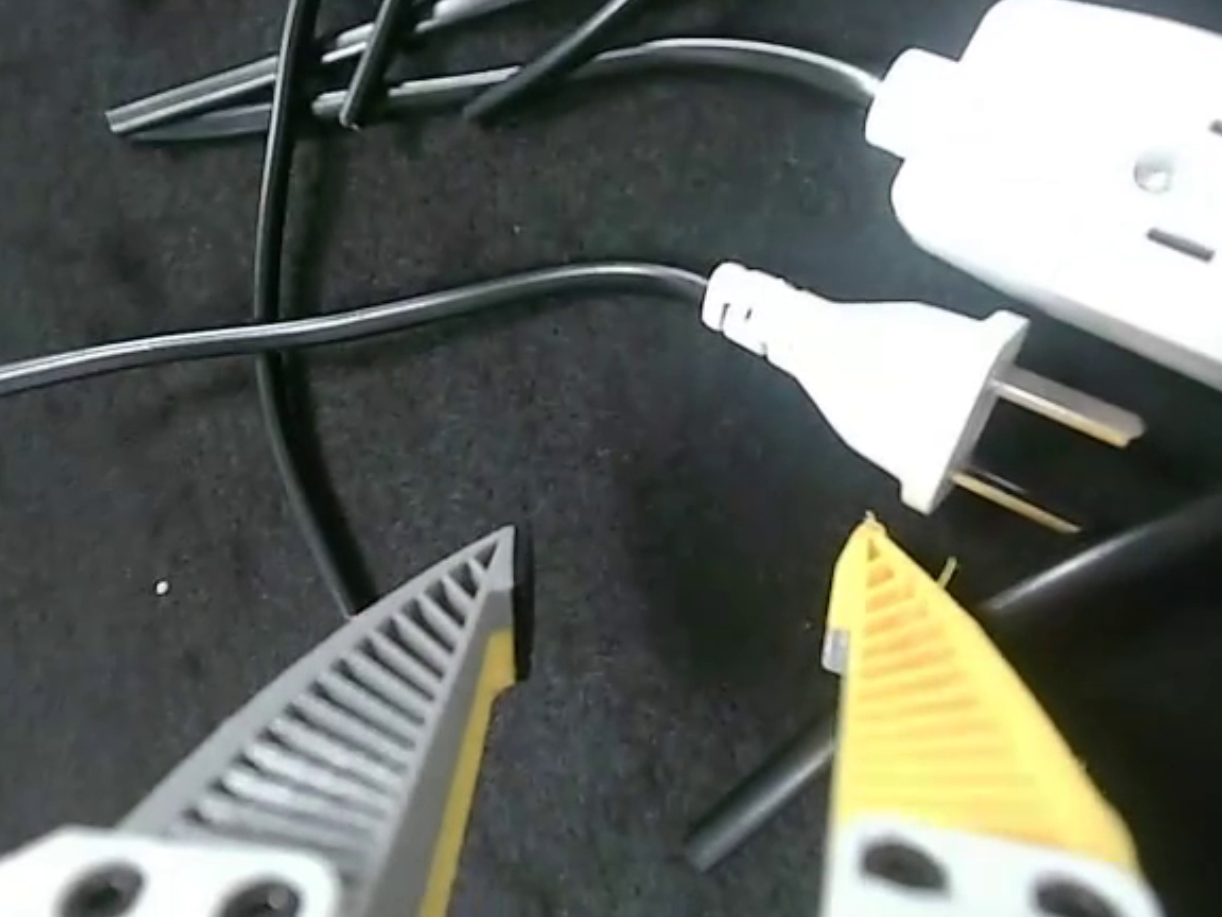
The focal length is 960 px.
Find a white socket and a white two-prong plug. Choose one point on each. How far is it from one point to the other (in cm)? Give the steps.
White socket: pixel (1104, 189), depth ≈ 10.2 cm
White two-prong plug: pixel (892, 366), depth ≈ 11.4 cm
Offset in the image plane ≈ 2.5 cm
Depth offset = 11.4 - 10.2 = 1.2 cm
Distance = √(offset in the image plane² + depth offset²) = √(2.5² + 1.2²) = 2.8 cm
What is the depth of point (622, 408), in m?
0.14
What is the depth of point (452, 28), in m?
0.15
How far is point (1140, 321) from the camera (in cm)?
10.2
